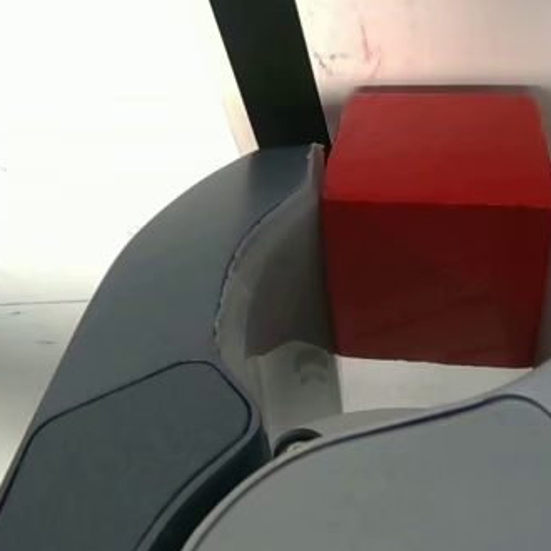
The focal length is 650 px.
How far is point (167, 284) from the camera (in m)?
0.087
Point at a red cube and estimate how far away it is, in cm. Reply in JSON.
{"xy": [436, 196], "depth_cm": 10.7}
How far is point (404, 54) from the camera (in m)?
0.140
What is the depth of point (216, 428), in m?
0.068
